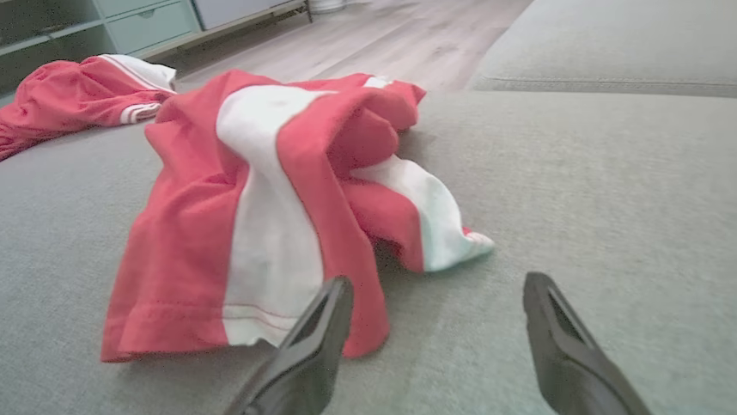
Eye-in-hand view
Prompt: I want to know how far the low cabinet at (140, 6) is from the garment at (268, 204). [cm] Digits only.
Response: 230.2

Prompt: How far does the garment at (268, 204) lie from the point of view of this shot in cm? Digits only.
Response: 17.3

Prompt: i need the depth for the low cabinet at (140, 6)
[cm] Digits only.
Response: 208.2

